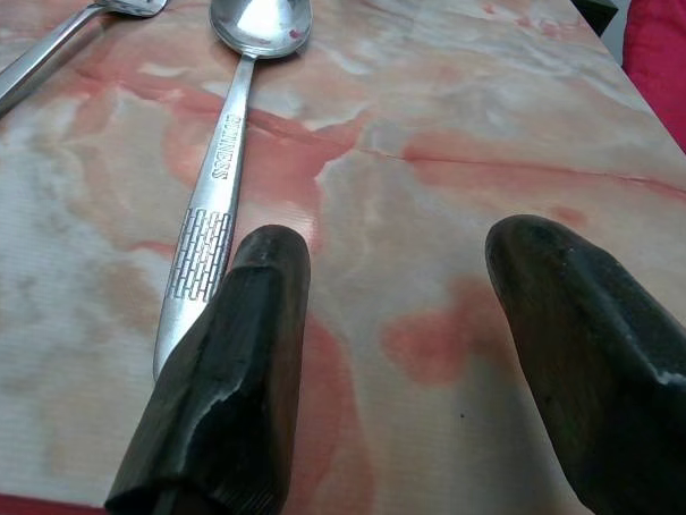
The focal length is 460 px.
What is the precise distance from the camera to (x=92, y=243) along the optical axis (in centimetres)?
11.0

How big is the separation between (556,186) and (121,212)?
145mm

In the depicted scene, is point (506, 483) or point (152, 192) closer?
point (506, 483)

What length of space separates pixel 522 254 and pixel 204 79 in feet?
0.430

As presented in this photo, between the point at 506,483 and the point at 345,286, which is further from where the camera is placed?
the point at 345,286

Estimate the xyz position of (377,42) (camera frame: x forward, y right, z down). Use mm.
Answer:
(218, 16, -104)

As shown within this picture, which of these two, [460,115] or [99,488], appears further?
[460,115]

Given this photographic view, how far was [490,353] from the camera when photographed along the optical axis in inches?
4.45

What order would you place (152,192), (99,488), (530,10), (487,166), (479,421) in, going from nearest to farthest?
1. (99,488)
2. (479,421)
3. (152,192)
4. (487,166)
5. (530,10)

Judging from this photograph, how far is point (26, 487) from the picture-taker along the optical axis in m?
0.077

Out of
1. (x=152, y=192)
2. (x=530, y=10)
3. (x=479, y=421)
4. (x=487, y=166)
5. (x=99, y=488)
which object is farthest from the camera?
(x=530, y=10)

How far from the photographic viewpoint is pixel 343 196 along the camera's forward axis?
0.456 ft

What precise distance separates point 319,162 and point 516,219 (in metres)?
0.069

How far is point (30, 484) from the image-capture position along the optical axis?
7.7 centimetres

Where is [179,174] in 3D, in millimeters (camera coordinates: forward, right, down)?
(131, -47, -24)

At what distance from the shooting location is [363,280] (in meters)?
0.119

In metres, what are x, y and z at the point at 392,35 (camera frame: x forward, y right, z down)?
(0.228, 0.025, -0.113)

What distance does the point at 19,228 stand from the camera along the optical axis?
109 mm

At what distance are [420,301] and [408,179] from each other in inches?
1.93

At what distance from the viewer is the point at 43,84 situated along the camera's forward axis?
145 mm

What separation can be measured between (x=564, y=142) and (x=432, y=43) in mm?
88

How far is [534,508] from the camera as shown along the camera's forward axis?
0.300 feet

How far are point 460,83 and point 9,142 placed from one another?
175mm
